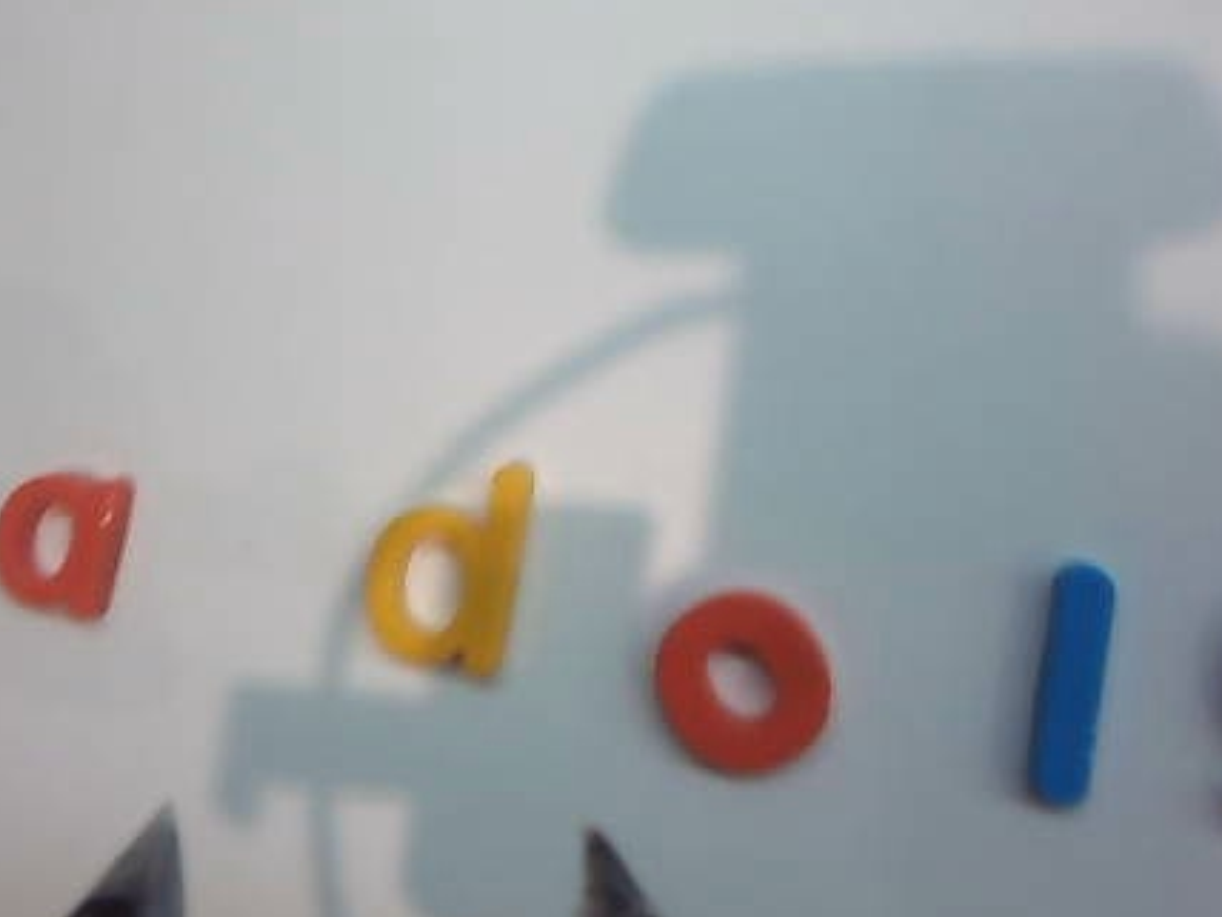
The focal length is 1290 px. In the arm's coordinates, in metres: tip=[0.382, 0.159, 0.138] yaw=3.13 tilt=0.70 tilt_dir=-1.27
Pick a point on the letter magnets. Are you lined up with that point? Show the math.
Letter magnets: pixel (452, 569)
Going straight down, the gripper lands at: (613, 676)
Gap right in the image ~ -0.025 m
Gap up in the image ~ 0.015 m
Image right, in the arm's axes = (cos(yaw), sin(yaw)) = (cos(3.13), sin(3.13)) = (-1.000, 0.012)
Image up, in the arm's axes = (-sin(yaw), cos(yaw)) = (-0.012, -1.000)
Move = gap right * image right + gap up * image up = -0.025 * (-1.000, 0.012) + 0.015 * (-0.012, -1.000) = (0.025, -0.015) m
New position = tip + move = (0.382, 0.159) + (0.025, -0.015) = (0.407, 0.144) m
Distance to move = sqrt(0.025**2 + (-0.015)**2) = 0.029 m
Lined up (within 0.02 m)? 0.029 >= 0.02, so no
